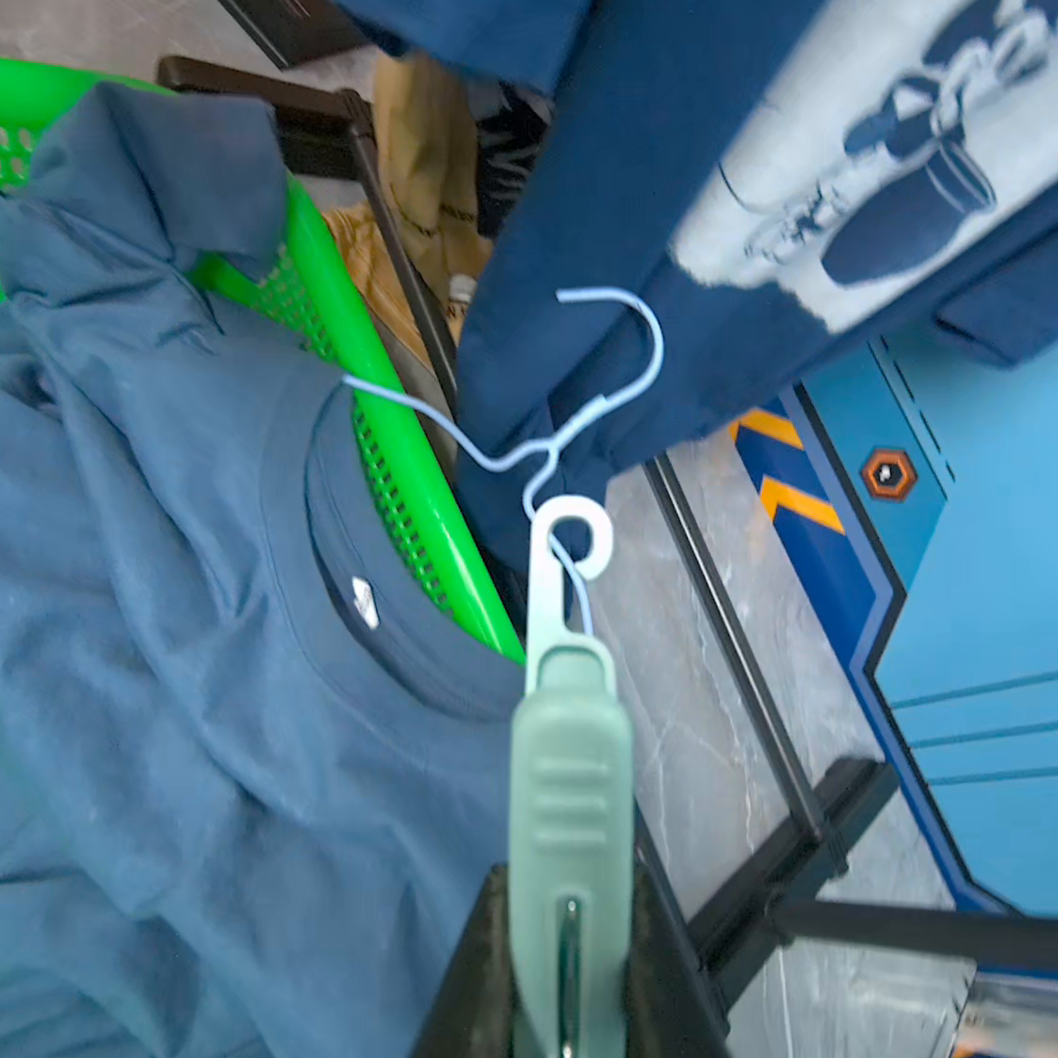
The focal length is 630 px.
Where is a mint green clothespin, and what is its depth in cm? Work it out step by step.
Position in the image: (573, 727)
Opposite edges: (512, 804), (633, 806)
Span in pixels = √((633 - 512)² + (806 - 804)²) = 121 px
Physical span ≈ 1.4 cm
Distance = focal length × physical span / span in pixels = 630 × 1.4 / 121 = 7.3 cm
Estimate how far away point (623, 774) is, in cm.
7.1
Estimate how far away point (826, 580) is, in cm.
61.3
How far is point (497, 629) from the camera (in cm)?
28.3
